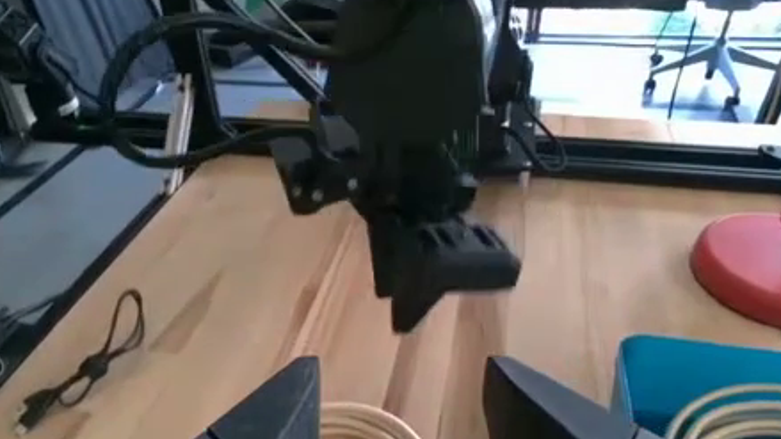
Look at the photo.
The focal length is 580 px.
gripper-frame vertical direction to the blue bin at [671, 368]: down
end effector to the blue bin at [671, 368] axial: 260 mm
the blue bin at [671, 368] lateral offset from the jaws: right: 210 mm
